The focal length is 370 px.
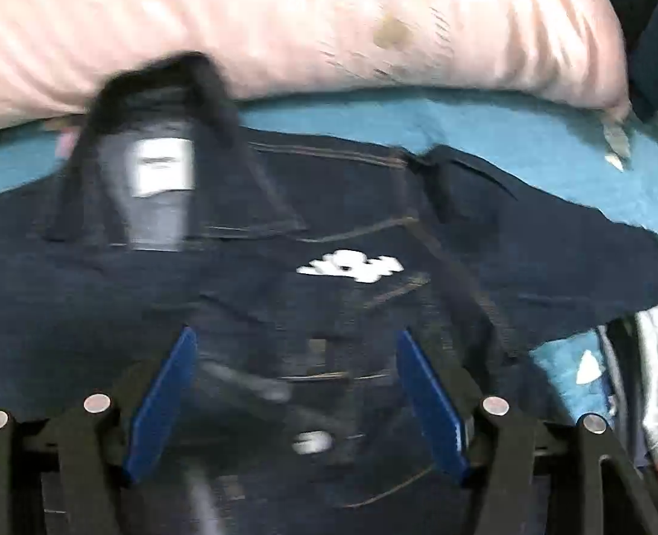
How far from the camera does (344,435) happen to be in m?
0.233

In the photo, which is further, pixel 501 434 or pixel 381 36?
pixel 381 36

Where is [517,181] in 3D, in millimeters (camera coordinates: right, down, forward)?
(197, -85, 343)

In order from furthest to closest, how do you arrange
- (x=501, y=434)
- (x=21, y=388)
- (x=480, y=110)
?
(x=480, y=110) → (x=21, y=388) → (x=501, y=434)

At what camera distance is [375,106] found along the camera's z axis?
0.376 metres

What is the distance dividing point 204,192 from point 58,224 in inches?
5.03

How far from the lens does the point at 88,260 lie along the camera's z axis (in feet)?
0.784

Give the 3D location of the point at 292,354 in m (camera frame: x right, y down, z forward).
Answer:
(-0.024, 0.059, 0.246)

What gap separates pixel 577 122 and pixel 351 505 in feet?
1.934

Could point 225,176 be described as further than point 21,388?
Yes

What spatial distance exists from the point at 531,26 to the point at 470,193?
20.2cm

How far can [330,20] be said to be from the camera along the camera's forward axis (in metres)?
0.259

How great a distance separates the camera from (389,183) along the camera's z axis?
13.14 inches

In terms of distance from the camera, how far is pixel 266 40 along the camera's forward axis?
0.845 feet

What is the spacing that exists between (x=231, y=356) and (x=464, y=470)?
7.89 inches

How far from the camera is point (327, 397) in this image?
0.239 metres

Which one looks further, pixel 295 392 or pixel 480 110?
pixel 480 110

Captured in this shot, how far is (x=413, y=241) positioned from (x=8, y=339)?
0.331m

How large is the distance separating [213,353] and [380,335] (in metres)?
0.116

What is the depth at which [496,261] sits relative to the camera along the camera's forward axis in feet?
0.949

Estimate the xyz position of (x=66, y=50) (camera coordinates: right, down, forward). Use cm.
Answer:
(-21.0, -17.2, 20.3)

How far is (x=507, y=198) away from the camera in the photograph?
1.074 feet

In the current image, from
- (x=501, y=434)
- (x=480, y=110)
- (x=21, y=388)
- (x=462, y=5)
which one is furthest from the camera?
(x=480, y=110)
